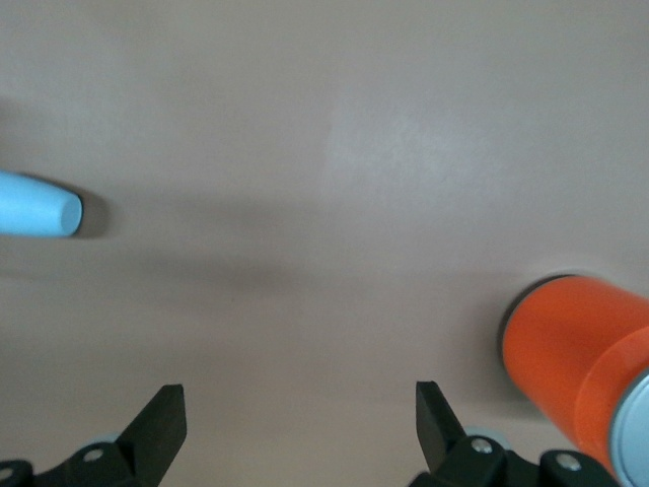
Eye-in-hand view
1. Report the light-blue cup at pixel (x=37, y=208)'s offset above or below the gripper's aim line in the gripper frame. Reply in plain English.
The up/down move of the end effector in its own frame that lines it up with the light-blue cup at pixel (x=37, y=208) is 0.069 m up.
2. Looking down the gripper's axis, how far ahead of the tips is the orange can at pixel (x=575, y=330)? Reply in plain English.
For the fingertips to be even with the orange can at pixel (x=575, y=330), the arm must advance 0.234 m.
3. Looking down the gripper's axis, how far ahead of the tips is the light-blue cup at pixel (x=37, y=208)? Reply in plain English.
For the fingertips to be even with the light-blue cup at pixel (x=37, y=208), the arm must advance 0.288 m.
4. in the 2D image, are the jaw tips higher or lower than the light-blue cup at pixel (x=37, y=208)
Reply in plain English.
The jaw tips are lower in the 2D image.
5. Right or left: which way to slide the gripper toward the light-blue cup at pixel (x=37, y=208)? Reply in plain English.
Measured against the claw, the light-blue cup at pixel (x=37, y=208) lies left.
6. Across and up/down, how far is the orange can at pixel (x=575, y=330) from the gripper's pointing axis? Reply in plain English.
In the gripper's frame, pointing the fingers straight at the orange can at pixel (x=575, y=330) calls for a shift of 0.272 m right and 0.057 m down.
